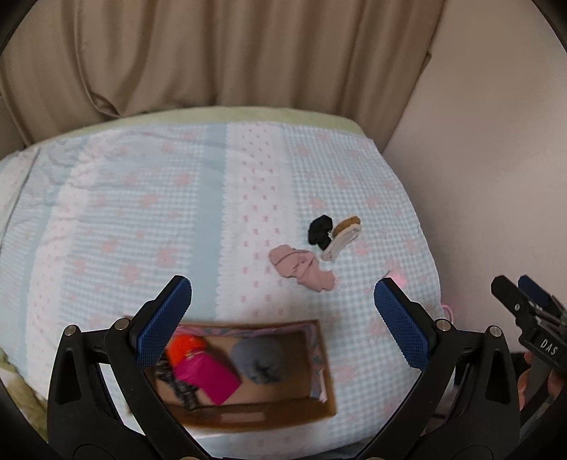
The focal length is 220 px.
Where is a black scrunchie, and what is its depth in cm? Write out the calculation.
Location: (318, 235)
Edge pixels: (318, 244), (322, 215)
Apparent span = √((322 - 318)² + (244 - 215)²) = 29 px
Physical span ≈ 7.2 cm
Depth = focal length × physical span / apparent span = 220 × 7.2 / 29 = 54.6 cm
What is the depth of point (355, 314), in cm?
43.6
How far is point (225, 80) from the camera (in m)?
0.65
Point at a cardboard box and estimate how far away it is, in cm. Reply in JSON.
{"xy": [286, 403], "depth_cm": 30.2}
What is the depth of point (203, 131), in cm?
66.8
